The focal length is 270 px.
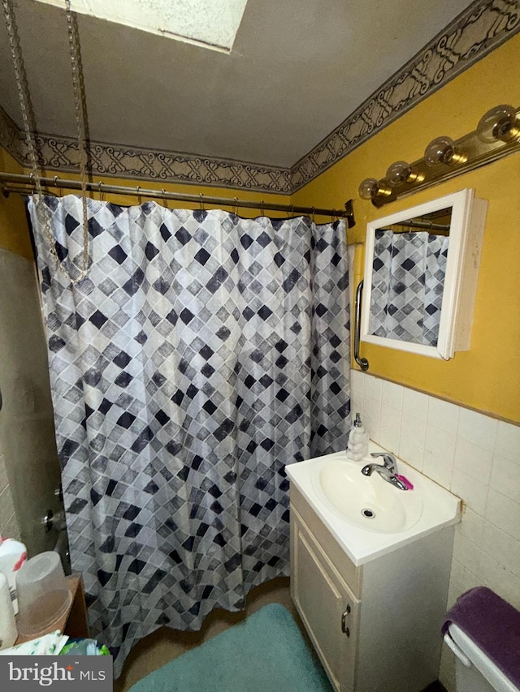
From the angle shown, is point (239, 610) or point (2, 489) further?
point (239, 610)

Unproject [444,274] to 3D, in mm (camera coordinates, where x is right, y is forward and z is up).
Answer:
(620, 907, 240)

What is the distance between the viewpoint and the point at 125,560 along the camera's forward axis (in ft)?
3.99

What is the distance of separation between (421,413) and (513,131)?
0.93 m

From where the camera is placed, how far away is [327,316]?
1.42 meters

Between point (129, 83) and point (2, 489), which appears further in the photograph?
point (129, 83)

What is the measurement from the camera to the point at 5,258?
1059 mm

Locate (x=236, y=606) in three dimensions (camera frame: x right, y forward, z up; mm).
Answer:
(-124, 1403, -1353)

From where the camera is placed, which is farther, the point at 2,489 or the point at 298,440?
the point at 298,440

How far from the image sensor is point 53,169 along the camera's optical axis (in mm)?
1408

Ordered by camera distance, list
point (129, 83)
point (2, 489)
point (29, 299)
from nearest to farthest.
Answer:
point (2, 489) → point (129, 83) → point (29, 299)

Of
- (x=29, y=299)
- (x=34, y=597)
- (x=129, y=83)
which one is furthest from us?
(x=29, y=299)

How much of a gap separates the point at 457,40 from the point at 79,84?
135 centimetres

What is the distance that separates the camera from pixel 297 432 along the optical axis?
57.4 inches

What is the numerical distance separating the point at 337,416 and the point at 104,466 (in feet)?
3.76

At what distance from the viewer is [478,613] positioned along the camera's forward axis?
0.78 meters

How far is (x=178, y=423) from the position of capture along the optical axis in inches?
46.4

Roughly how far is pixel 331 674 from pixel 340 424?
980 millimetres

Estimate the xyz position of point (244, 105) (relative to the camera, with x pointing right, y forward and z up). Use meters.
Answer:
(-0.07, 1.20, 1.06)

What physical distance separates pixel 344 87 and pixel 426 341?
3.50ft

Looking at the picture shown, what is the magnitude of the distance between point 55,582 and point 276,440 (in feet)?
3.17

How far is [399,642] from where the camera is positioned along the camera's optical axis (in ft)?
3.19

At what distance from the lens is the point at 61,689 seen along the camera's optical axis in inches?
23.3
